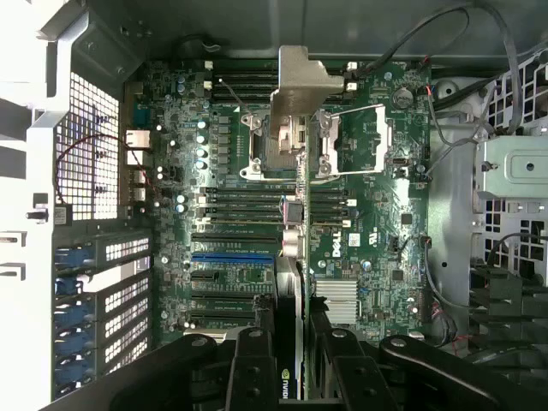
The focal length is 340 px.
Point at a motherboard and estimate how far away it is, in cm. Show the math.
Pixel: (225, 180)
Opposite edges: (154, 202), (427, 201)
Size in the image = √((427 − 154)² + (202 − 201)²) = 273 px
True size ≈ 28.1 cm
Depth = focal length × true size / size in the image = 340 × 28.1 / 273 = 35.0 cm
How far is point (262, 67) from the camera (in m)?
0.348
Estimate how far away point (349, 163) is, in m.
0.346
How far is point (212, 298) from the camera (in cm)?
34.8
